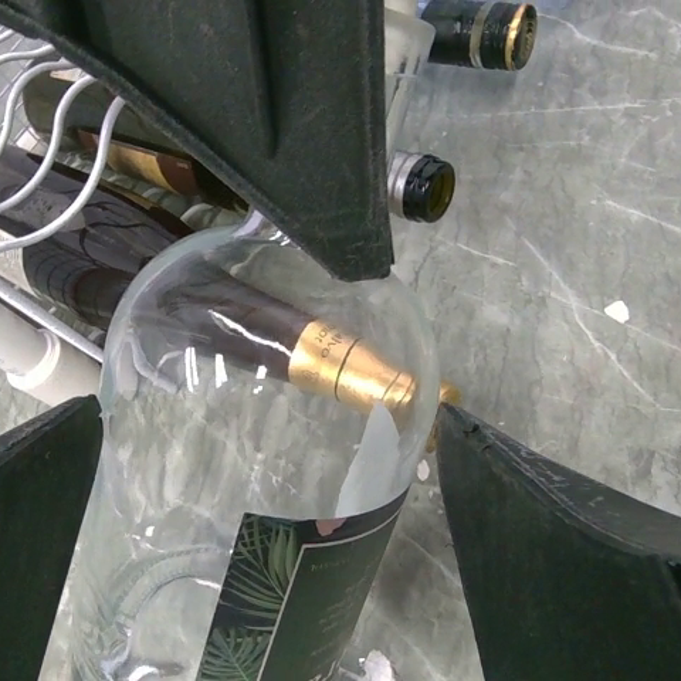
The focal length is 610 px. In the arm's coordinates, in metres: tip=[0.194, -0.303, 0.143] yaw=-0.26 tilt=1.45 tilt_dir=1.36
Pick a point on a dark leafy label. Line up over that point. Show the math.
Dark leafy label: pixel (304, 561)
Spot straight below the gripper: (392, 539)
Gap right in the picture ≈ 0.009 m, after correcting for the viewing angle (in raw pixels, the point is left of the landing spot)
Gap up in the picture ≈ -0.035 m
Picture right, in the arm's axes = (cos(yaw), sin(yaw)) = (cos(-0.26), sin(-0.26)) = (0.966, -0.257)
Picture up, in the arm's axes = (-sin(yaw), cos(yaw)) = (0.257, 0.966)
Move = gap right * picture right + gap up * picture up = 0.009 * (0.966, -0.257) + (-0.035) * (0.257, 0.966) = (0.000, -0.036) m
New position = tip + move = (0.194, -0.303) + (0.000, -0.036) = (0.194, -0.339) m
Distance to move = sqrt(0.000^2 + (-0.036)^2) = 0.036 m
Lined up already (within 0.02 m)? 0.036 >= 0.02, so no
